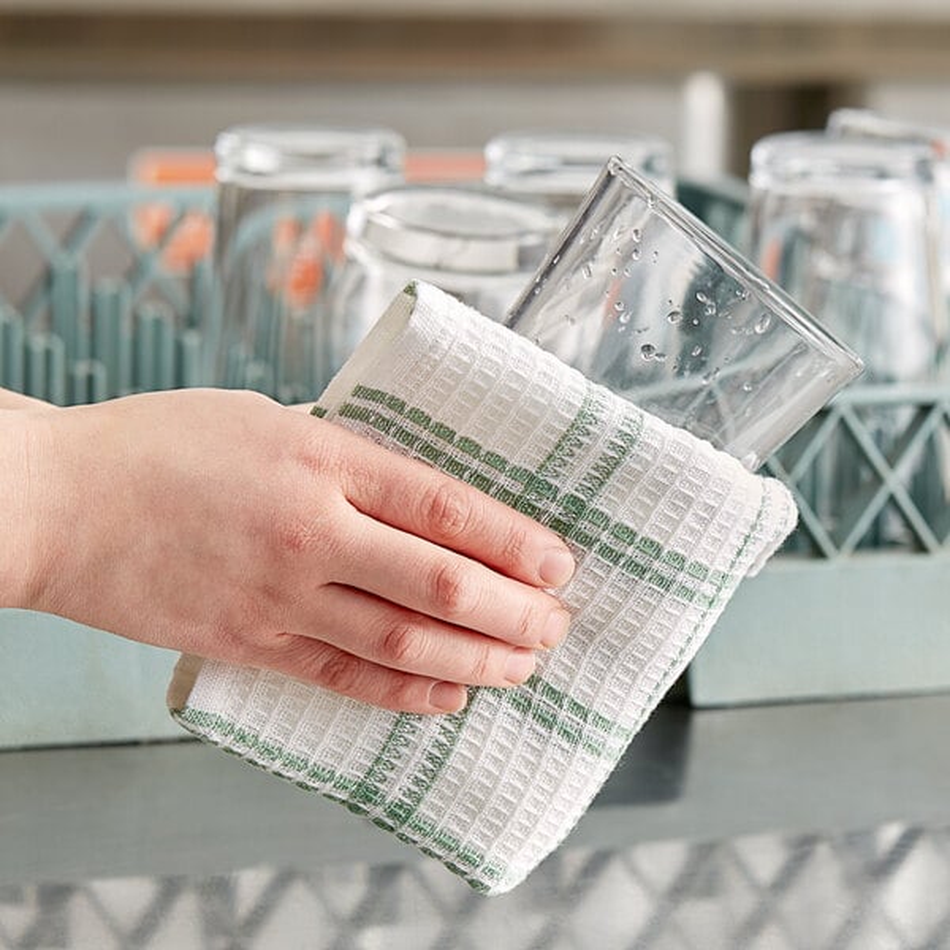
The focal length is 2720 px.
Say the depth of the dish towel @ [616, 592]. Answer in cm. 80.9
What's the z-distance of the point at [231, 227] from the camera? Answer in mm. 1157
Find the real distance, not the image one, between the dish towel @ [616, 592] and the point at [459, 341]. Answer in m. 0.089
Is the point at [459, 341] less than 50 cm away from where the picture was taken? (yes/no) No.
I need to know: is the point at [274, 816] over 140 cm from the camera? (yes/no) No.
